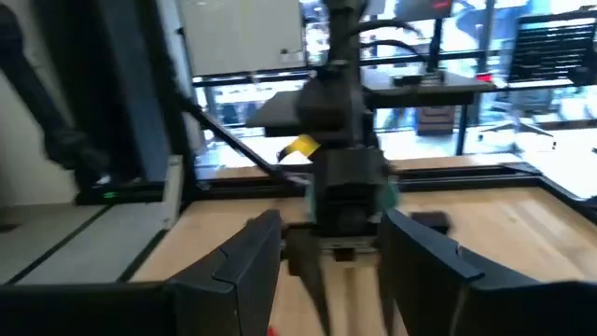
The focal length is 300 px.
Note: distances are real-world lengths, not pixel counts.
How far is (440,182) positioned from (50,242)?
2514 millimetres

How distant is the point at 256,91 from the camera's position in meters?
3.20

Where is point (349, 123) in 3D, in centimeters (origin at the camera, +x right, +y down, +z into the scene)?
(4.2, -4.2, 28.3)

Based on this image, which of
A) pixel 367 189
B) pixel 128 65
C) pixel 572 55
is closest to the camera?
pixel 367 189

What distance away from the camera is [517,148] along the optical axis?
9.586ft

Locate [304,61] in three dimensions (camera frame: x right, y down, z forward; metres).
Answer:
(0.001, -1.082, 3.042)

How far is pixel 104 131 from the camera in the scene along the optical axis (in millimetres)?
2403

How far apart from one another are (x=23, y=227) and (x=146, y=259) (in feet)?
8.55

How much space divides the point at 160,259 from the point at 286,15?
113.82 inches

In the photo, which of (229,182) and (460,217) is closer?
(460,217)

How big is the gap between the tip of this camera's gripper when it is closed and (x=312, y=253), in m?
0.15

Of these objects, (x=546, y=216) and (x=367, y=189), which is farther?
(x=546, y=216)

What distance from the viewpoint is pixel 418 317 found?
7.7 centimetres

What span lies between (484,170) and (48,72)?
115.99 inches

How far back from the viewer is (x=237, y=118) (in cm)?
335.5

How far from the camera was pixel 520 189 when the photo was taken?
0.61 meters

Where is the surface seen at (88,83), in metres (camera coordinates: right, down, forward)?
(-1.618, -0.639, 2.248)

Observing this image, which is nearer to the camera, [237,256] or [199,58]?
[237,256]

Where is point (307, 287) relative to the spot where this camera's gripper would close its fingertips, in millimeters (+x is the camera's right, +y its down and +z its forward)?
(-8, 77, 135)

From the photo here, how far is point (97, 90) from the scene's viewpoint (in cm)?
226.0

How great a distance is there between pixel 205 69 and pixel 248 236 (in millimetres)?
3409

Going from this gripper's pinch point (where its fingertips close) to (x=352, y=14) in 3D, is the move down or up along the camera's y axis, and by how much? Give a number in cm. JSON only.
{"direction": "up", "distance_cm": 21.1}

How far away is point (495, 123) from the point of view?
10.612 feet

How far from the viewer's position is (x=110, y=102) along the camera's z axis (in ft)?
7.51

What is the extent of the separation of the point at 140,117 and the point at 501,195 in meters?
2.61

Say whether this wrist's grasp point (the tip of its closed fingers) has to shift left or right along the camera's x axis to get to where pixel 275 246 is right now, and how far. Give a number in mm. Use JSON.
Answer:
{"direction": "left", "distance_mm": 19}

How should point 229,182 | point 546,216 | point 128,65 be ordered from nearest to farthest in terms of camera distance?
point 546,216 → point 229,182 → point 128,65
